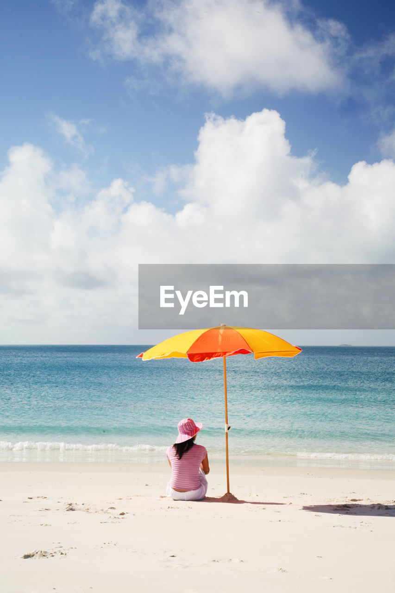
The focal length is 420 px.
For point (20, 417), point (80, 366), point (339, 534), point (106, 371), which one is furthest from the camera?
point (80, 366)

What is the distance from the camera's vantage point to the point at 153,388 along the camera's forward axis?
3384 cm

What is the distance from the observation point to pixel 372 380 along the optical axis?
133 ft

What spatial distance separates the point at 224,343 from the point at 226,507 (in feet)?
8.43

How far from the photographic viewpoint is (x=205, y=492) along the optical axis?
6883 mm

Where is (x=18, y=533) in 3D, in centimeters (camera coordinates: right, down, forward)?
(-203, 269, 476)

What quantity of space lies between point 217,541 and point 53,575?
1857 mm

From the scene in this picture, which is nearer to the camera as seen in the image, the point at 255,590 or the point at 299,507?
the point at 255,590

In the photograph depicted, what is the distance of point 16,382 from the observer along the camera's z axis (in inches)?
1503

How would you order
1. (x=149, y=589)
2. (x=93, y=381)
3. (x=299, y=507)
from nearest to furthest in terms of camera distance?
(x=149, y=589)
(x=299, y=507)
(x=93, y=381)

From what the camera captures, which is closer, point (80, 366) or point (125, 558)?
point (125, 558)

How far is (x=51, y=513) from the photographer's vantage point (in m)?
6.05

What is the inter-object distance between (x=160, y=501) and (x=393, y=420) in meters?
16.2

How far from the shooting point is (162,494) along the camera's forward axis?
7.75 m

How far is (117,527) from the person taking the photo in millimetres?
5145

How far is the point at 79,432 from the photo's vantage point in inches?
663

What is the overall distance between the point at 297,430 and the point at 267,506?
11337mm

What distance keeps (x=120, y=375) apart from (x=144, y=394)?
64.3ft

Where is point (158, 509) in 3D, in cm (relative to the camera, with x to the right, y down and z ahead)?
(-57, 313, 618)

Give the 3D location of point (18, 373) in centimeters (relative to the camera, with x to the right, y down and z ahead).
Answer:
(-2109, 907, 4947)

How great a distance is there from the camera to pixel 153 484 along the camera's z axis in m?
9.03

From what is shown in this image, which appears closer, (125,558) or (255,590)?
(255,590)

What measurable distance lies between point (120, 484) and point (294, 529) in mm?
4820
